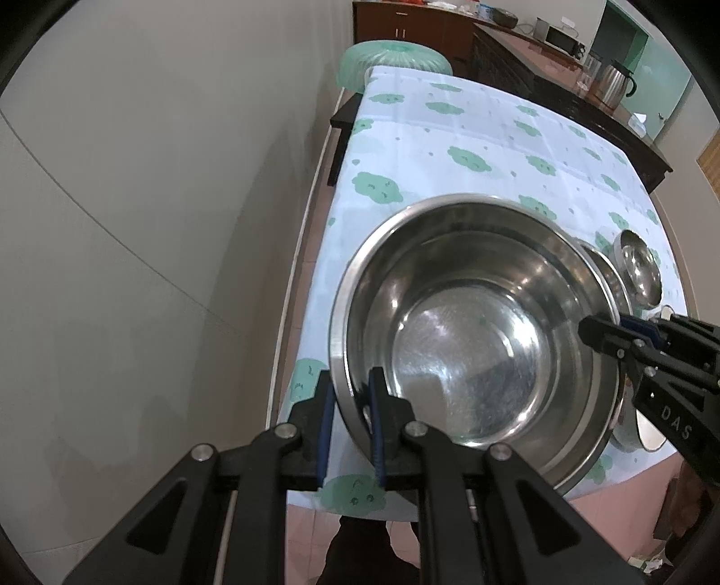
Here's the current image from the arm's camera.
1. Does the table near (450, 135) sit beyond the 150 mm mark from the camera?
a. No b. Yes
b
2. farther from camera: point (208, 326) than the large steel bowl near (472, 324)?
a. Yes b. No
a
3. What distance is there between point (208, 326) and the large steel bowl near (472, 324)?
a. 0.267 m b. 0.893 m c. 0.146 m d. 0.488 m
d
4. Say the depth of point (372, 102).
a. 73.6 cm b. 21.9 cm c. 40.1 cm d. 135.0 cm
c
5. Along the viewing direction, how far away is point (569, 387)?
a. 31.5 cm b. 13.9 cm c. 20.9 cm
b
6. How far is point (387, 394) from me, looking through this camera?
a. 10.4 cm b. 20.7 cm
a
